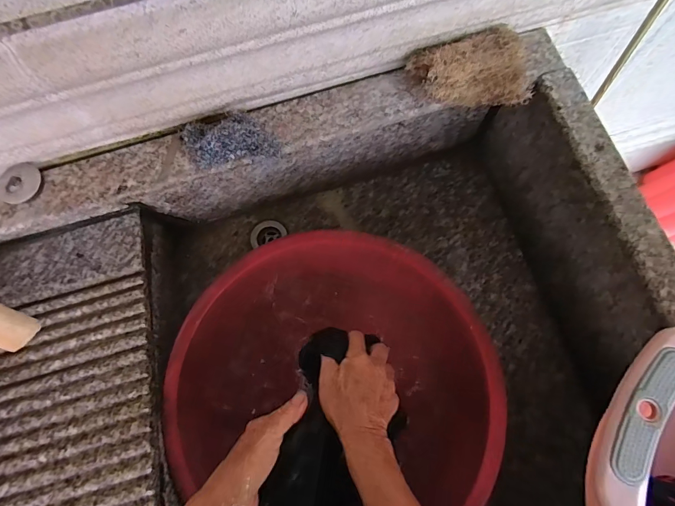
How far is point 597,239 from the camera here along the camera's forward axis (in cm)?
41.4

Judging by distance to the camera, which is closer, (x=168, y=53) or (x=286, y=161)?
(x=168, y=53)

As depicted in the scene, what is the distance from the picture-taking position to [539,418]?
51.3 centimetres

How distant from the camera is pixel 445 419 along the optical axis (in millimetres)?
469

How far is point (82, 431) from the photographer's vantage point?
1.355 feet

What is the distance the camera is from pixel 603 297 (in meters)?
0.431

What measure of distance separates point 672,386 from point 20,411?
23.63 inches

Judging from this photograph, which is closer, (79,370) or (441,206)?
(79,370)

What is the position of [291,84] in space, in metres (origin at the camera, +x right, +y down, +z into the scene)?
(-0.049, -0.181, 0.404)

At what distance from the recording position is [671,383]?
219 millimetres

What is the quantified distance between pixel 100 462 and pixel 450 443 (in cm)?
39.4

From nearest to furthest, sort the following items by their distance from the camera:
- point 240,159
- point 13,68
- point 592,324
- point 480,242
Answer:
point 13,68
point 240,159
point 592,324
point 480,242

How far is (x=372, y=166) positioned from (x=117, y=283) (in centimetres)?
41.1

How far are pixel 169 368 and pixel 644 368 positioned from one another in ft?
1.457

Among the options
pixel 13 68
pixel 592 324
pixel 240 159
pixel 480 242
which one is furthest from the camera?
pixel 480 242

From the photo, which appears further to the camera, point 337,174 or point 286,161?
point 337,174

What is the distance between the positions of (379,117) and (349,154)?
141 mm

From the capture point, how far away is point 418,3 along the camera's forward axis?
1.140 ft

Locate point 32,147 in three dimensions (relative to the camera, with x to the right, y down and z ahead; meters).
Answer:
(-0.316, -0.110, 0.390)

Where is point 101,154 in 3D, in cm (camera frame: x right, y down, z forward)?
(-27.0, -11.2, 42.9)

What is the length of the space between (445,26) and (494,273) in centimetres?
34.4

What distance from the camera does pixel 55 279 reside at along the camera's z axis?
0.492 metres

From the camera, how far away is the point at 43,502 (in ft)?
1.267
